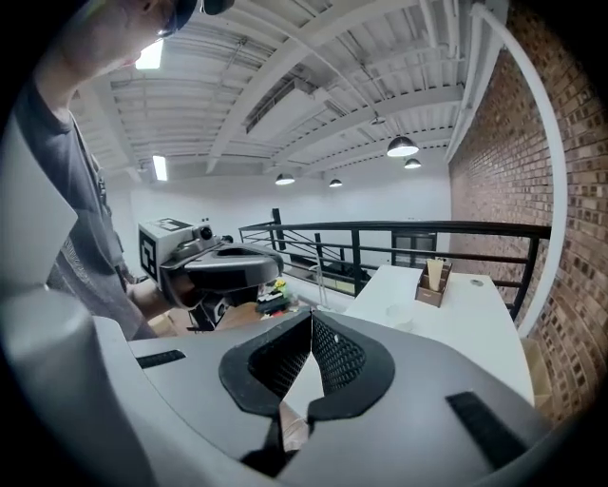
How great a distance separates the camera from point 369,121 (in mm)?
2134

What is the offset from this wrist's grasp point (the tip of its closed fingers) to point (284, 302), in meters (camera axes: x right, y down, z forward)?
(-0.332, 0.726, 1.636)

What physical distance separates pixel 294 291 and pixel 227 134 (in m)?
2.936

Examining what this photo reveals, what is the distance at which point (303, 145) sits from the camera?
3.194 meters

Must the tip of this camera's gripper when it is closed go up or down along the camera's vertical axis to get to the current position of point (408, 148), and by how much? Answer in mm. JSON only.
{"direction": "up", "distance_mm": 1462}

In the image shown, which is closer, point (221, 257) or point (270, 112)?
point (221, 257)

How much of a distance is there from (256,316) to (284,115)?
2.900 metres

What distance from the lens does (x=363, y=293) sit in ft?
1.919

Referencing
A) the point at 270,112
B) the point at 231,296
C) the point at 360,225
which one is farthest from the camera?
the point at 270,112

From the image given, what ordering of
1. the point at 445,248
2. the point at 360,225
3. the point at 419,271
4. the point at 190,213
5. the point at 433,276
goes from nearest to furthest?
the point at 433,276
the point at 419,271
the point at 360,225
the point at 190,213
the point at 445,248

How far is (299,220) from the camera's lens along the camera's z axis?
597.0 centimetres

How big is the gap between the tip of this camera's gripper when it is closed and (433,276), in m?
0.493

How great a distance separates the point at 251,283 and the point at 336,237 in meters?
6.232

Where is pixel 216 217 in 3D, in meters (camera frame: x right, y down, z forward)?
(-2.810, -0.736, 3.774)

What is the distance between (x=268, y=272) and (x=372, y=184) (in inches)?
251.09

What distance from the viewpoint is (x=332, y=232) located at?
615.5 cm

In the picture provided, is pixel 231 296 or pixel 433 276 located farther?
pixel 433 276

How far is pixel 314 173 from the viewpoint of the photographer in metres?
6.327

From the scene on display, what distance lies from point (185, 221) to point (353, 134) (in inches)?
201.23

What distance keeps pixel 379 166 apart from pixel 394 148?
3.969 meters

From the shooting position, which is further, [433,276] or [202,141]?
[202,141]

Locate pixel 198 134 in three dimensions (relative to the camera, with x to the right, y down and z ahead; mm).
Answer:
(-2268, -2162, 2032)

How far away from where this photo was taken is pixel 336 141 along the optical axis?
3.579 meters

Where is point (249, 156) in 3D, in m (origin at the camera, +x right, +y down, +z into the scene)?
(-1.846, -2.569, 3.742)

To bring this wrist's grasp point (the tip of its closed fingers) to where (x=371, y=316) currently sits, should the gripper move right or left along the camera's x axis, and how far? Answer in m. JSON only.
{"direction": "right", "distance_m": 0.219}

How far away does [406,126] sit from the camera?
2554 millimetres

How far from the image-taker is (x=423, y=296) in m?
0.431
